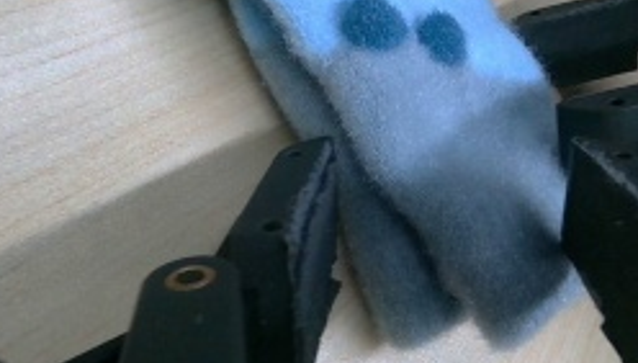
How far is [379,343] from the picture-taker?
116 mm

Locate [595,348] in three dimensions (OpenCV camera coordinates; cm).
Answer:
(7.8, 4.8, 15.1)

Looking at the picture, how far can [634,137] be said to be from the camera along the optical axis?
0.312ft

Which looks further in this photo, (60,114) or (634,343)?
(60,114)

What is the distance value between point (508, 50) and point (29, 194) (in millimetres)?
99

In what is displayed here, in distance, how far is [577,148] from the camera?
0.290 ft

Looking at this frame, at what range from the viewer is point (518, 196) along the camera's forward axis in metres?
0.11

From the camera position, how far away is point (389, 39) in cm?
10.9

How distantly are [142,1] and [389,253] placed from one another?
0.07 m

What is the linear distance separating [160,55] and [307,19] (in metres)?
0.03

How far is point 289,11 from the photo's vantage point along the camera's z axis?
104mm

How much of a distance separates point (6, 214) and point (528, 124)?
0.326 feet

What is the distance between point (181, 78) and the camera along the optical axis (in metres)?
0.11

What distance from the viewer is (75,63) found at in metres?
0.10

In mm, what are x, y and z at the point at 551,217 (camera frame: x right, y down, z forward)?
(51, 8, 116)

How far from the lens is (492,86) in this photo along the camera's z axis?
0.12m

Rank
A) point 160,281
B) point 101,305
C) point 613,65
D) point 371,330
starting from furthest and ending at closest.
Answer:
point 613,65
point 371,330
point 101,305
point 160,281

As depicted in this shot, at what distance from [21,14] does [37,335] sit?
0.169ft

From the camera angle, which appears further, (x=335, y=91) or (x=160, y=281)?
(x=335, y=91)

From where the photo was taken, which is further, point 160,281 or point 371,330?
point 371,330

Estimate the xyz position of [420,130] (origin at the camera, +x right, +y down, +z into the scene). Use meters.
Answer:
(0.020, -0.010, 0.109)

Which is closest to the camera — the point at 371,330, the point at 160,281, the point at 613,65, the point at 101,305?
the point at 160,281
